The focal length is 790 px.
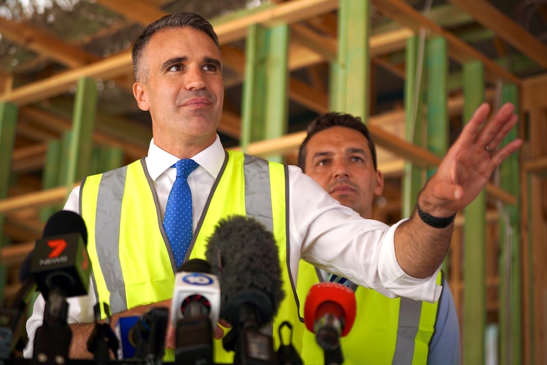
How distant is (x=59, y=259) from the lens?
1.20 meters

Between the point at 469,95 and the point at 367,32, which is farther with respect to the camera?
the point at 469,95

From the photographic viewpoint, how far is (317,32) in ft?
16.1

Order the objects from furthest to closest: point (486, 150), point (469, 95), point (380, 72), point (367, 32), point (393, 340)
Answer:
point (380, 72) > point (469, 95) > point (367, 32) > point (393, 340) > point (486, 150)

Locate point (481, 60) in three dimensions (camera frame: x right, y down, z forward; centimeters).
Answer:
(111, -65, 421)

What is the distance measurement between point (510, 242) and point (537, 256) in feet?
0.76

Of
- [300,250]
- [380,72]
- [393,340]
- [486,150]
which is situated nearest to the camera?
[486,150]

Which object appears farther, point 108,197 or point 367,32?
point 367,32

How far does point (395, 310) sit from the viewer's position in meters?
2.48

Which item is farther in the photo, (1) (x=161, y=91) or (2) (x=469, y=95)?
(2) (x=469, y=95)

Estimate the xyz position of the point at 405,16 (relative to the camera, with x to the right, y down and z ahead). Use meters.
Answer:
(0.60, -0.76, 3.62)

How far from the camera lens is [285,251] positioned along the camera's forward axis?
1.89 m

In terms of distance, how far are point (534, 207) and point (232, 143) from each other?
340 cm

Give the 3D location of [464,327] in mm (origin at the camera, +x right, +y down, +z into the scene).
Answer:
(915, 692, 3771)

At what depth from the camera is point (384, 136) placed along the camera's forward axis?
3.28 metres

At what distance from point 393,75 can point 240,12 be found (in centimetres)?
243

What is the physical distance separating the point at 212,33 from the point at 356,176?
808 mm

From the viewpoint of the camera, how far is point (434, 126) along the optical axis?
3842mm

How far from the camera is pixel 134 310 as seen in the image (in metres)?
1.72

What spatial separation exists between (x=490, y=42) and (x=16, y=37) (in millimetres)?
2873

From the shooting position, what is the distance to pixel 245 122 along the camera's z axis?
3.61 m

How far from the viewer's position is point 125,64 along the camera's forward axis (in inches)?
165

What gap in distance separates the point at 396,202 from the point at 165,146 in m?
5.65
